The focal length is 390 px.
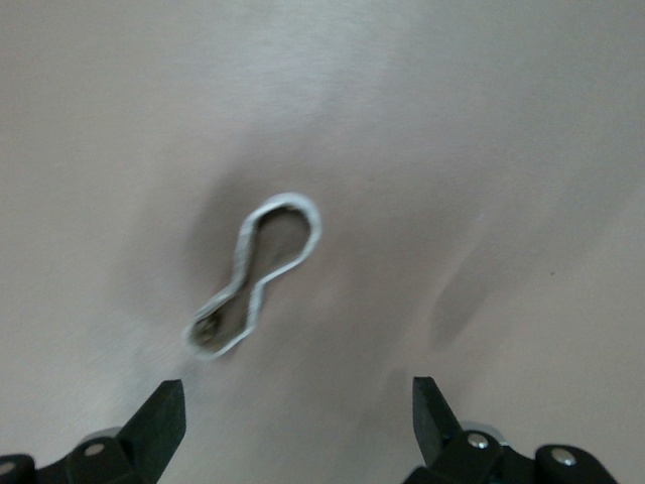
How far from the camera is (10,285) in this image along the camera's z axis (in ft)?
0.50

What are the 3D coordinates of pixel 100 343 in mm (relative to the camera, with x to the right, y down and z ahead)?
(-92, 41, 159)

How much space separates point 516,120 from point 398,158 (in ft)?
0.15

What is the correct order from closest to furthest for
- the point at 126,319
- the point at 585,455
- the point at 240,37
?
the point at 585,455 < the point at 240,37 < the point at 126,319

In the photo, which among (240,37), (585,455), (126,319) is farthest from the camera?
(126,319)

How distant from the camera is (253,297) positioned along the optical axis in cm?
15.9

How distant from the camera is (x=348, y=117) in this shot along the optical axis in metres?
0.14

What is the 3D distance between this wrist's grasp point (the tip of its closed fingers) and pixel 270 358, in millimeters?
17

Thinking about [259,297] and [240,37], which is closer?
[240,37]

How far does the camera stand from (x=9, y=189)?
14.5cm

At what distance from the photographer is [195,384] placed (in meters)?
0.17

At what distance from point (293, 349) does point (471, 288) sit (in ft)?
0.26

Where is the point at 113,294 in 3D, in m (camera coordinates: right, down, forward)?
(-0.085, 0.021, 0.156)

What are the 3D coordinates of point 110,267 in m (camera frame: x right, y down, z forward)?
(-0.085, 0.010, 0.154)

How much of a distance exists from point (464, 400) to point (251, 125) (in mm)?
148

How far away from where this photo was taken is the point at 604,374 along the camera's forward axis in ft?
0.56

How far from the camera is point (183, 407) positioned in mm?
148

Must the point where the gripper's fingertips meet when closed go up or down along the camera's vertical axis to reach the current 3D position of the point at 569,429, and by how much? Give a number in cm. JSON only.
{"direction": "down", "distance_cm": 2.5}

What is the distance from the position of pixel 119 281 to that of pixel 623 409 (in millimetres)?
226

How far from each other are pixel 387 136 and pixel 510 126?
0.156 feet

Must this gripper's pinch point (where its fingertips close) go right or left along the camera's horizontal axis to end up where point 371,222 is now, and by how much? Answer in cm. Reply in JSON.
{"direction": "right", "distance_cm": 2.9}

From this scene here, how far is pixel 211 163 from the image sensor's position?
0.482 feet

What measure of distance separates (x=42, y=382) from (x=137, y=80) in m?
0.13

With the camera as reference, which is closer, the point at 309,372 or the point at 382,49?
the point at 382,49

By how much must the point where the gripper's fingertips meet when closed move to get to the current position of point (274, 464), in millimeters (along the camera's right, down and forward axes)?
(-12, 40, 11)

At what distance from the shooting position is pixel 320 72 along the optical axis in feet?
0.46
